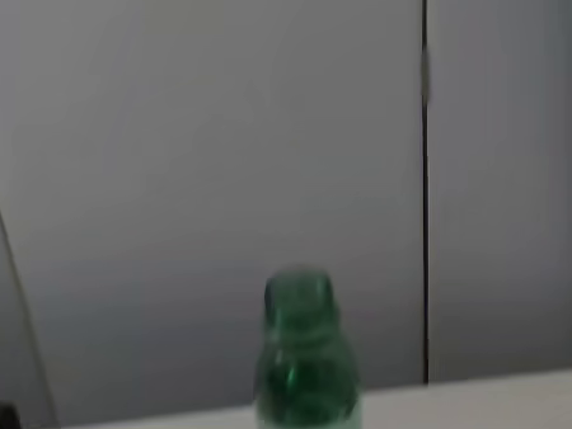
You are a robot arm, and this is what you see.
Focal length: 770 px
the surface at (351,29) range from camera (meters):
0.671
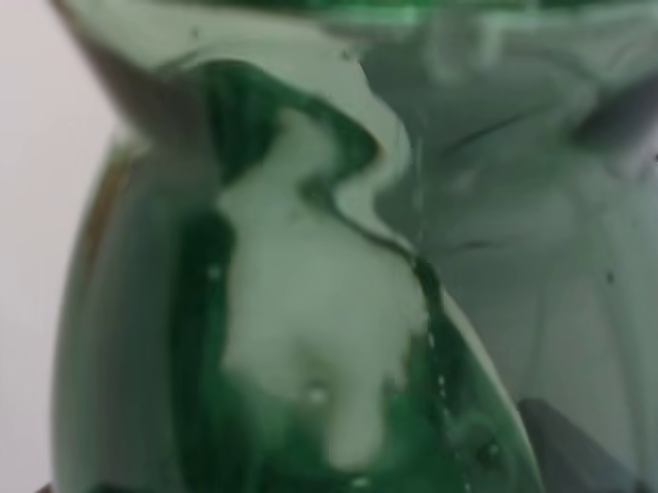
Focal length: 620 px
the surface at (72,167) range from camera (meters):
0.210
